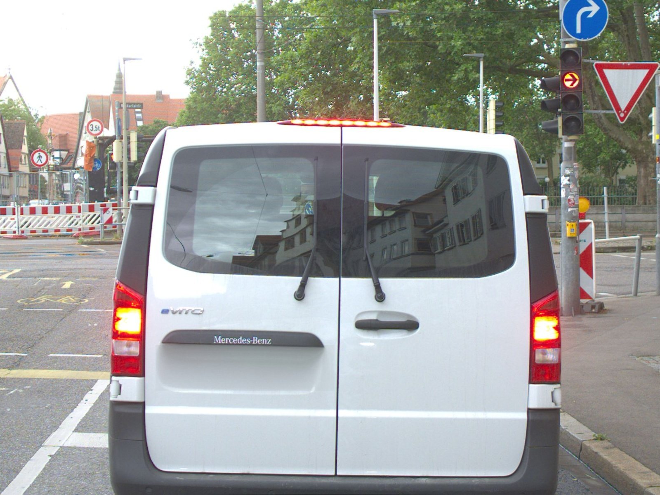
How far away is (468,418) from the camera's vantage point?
18.0 feet

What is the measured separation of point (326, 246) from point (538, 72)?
4496cm

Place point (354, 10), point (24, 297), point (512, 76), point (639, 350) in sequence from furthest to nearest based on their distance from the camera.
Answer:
1. point (512, 76)
2. point (354, 10)
3. point (24, 297)
4. point (639, 350)

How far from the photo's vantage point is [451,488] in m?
5.48

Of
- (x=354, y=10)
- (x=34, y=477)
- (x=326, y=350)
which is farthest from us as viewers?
(x=354, y=10)

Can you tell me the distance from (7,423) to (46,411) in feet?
2.00

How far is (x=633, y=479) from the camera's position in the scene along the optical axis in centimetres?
768

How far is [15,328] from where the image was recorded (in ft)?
51.4

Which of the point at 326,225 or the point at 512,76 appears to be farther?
the point at 512,76

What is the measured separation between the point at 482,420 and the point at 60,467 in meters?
3.62

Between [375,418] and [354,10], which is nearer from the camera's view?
[375,418]

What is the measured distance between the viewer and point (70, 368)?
41.4 ft

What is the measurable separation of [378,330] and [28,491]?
9.82 ft

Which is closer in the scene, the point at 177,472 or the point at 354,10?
the point at 177,472

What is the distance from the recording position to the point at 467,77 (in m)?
49.4

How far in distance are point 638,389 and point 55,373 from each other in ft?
16.0

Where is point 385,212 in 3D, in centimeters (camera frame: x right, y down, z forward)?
(22, -14, 549)

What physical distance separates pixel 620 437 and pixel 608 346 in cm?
563

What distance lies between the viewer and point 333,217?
548 centimetres

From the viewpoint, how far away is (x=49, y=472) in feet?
26.6

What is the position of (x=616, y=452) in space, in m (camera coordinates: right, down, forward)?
(1.71, 1.21, 8.42)

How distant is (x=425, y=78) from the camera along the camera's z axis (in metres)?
49.7

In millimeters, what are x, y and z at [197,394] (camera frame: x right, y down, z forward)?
(-504, 556, 5383)
